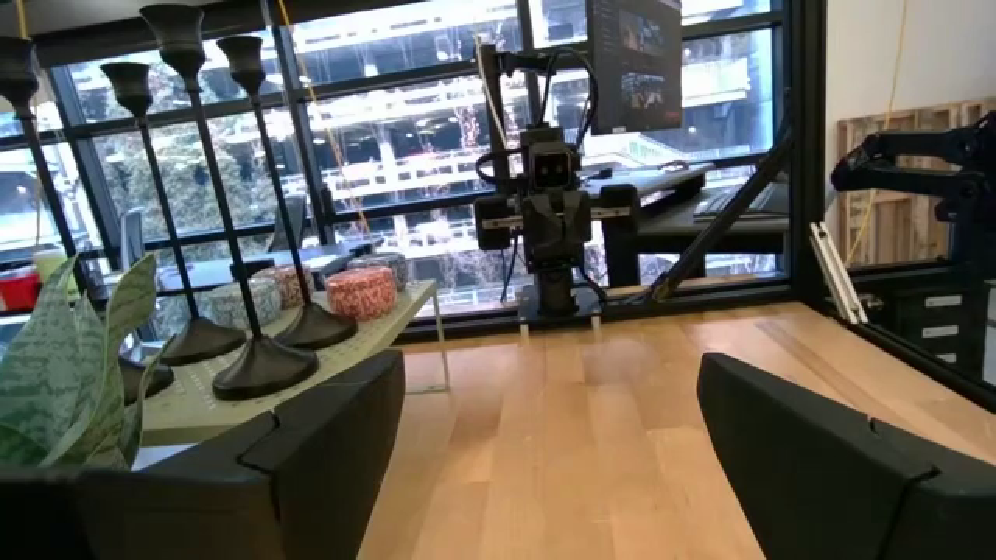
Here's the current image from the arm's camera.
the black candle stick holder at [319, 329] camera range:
41.2 cm
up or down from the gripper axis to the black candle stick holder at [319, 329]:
down
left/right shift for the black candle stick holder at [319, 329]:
16.1 cm left
